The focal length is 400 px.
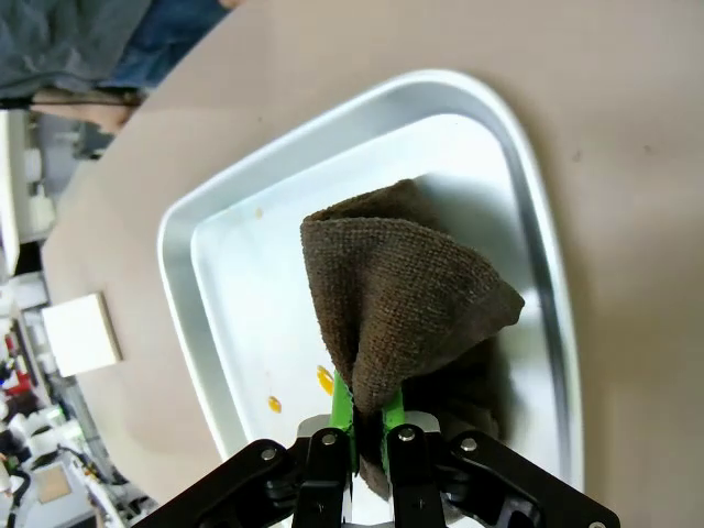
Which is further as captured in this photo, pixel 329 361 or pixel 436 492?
pixel 329 361

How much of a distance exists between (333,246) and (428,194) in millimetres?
91

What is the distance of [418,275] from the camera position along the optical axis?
112mm

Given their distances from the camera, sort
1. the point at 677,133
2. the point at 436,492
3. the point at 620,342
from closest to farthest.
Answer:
the point at 436,492 < the point at 677,133 < the point at 620,342

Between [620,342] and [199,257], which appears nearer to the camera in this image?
[620,342]

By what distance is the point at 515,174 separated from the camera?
0.162m

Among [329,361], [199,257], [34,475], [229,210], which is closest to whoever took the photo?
[329,361]

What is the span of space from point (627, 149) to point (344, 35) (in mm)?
159

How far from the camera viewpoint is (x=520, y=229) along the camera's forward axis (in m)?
0.169

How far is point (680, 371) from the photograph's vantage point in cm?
13.3

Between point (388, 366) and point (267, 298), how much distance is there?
0.595ft

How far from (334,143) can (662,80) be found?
0.167 meters

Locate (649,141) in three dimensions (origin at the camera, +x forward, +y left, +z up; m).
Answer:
(0.126, -0.123, 0.054)

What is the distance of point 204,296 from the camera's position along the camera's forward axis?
0.328 meters

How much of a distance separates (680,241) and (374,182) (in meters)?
0.154

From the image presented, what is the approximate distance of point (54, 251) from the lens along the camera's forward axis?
2.202 ft

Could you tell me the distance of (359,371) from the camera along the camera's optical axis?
117 mm

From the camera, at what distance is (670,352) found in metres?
0.136

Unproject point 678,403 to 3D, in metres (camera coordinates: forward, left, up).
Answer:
(0.135, -0.153, -0.061)

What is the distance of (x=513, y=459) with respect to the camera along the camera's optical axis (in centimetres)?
8.5

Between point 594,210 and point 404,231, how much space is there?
9.7 cm

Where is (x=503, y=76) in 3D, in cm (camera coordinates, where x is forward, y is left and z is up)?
(15.8, -6.9, 8.8)
